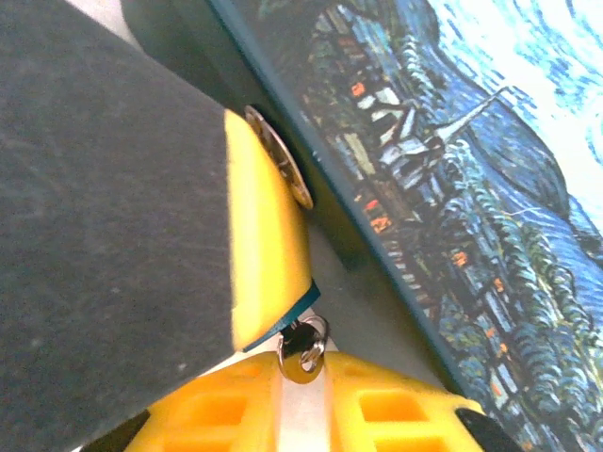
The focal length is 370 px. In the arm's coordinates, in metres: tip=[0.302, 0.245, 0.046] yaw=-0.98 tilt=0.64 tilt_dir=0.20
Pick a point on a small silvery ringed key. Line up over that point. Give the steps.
Small silvery ringed key: at (303, 350)
Spot straight below the gripper: (304, 369)
Error right in the picture ≈ -0.001 m
Error up in the picture ≈ 0.006 m
Picture right, in the arm's axes = (cos(yaw), sin(yaw)) = (cos(-0.98), sin(-0.98)) = (0.557, -0.830)
Picture up, in the arm's axes = (-sin(yaw), cos(yaw)) = (0.830, 0.557)
Move = error right × picture right + error up × picture up = -0.001 × (0.557, -0.830) + 0.006 × (0.830, 0.557) = (0.004, 0.004) m
New position = tip + move = (0.302, 0.245) + (0.004, 0.004) = (0.306, 0.249) m
Length of the move = √(0.004² + 0.004²) = 0.006 m
Lined up already (within 0.02 m)? 0.006 < 0.02, so yes
